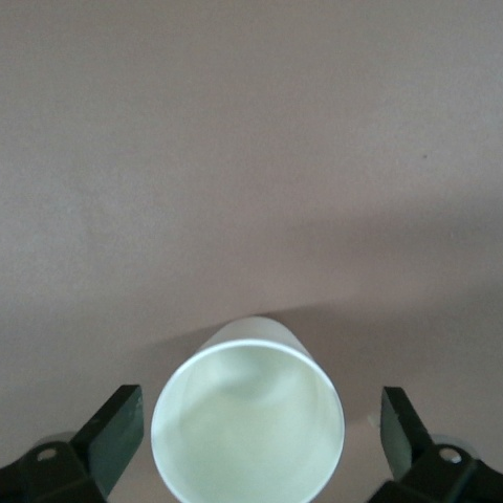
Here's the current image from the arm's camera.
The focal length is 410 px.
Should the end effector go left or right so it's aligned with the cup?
Left
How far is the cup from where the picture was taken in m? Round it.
About 0.22 metres
